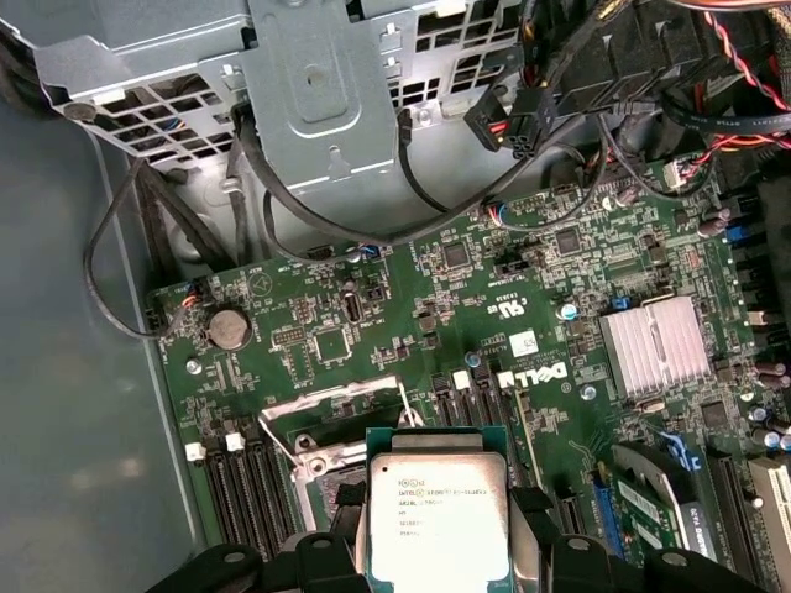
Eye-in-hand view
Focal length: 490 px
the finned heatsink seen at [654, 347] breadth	4.7 centimetres.
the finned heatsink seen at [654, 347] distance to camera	24.2 centimetres.
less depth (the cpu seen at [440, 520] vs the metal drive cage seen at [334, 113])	The cpu.
